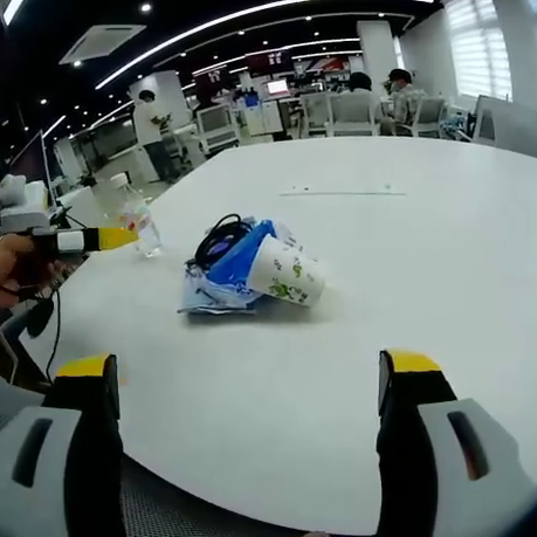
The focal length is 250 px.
Any idea how wide the paper cup seen at (283,274) is? Tell me briefly.
5.5 centimeters wide.
How much length does the paper cup seen at (283,274) have? Tell me briefly.
Best guess, 8.1 centimeters.
